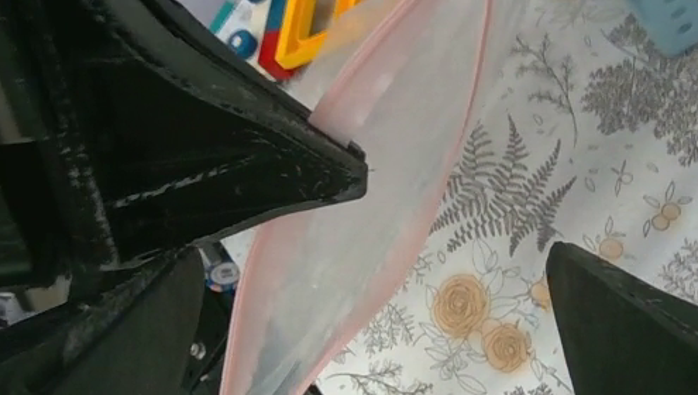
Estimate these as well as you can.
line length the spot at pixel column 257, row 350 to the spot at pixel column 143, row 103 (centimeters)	9.4
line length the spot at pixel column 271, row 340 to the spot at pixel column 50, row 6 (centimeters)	12.5
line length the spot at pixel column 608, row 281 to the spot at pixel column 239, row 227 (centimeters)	11.3
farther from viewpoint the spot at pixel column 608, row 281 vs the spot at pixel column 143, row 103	spot at pixel column 143, row 103
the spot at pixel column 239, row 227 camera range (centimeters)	18.9
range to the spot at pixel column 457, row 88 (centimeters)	18.5
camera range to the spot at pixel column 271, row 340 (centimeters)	20.9
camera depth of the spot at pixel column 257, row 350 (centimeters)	20.8
